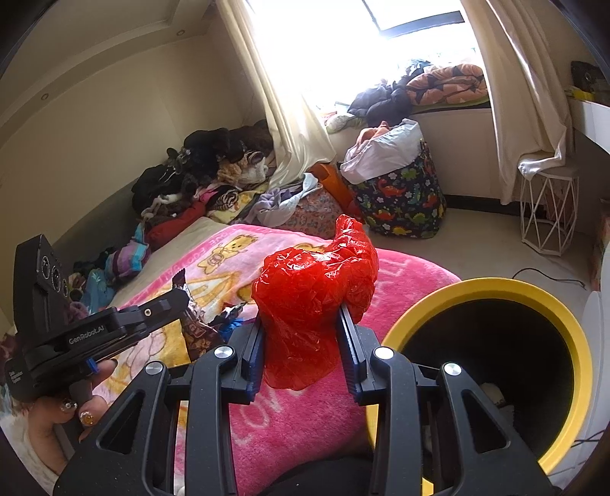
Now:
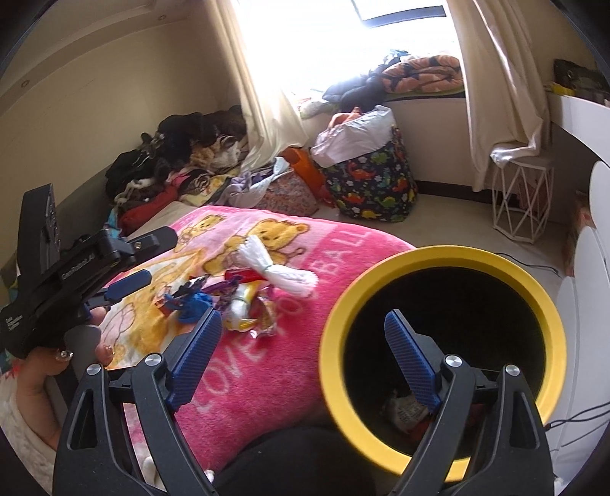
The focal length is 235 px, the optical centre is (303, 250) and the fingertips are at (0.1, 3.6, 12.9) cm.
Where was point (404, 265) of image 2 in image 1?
[448, 299]
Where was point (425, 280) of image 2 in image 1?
[467, 312]
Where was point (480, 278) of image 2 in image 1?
[517, 309]
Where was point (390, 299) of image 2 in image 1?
[433, 333]
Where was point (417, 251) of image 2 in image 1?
[460, 284]
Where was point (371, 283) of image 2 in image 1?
[417, 319]
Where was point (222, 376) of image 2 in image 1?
[261, 410]
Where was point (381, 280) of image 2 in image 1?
[427, 315]
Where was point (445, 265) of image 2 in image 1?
[486, 297]
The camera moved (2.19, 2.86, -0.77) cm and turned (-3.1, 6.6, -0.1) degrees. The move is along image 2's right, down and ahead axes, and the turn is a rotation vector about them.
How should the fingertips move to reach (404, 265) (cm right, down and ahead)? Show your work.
Same point in image 1: (448, 299)
Lens distortion: too large to triangulate
Depth ≈ 27.8 cm
Right of the camera ≈ 12.8 cm
Down from the camera ≈ 1.9 cm
From the fingertips = (right, down, depth) − fingertips = (12.8, 1.9, 27.8) − (0.1, 3.6, 12.9) = (12.7, -1.7, 14.9) cm
Would closing now pinch that exact spot? no
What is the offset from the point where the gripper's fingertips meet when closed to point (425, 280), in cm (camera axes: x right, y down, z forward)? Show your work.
Same point in image 1: (467, 312)
Lens distortion: too large to triangulate
Depth ≈ 27.9 cm
Right of the camera ≈ 16.1 cm
Down from the camera ≈ 4.0 cm
From the fingertips = (right, down, depth) − fingertips = (16.1, 4.0, 27.9) − (0.1, 3.6, 12.9) = (16.0, 0.4, 15.0) cm
Would closing now pinch that exact spot? no
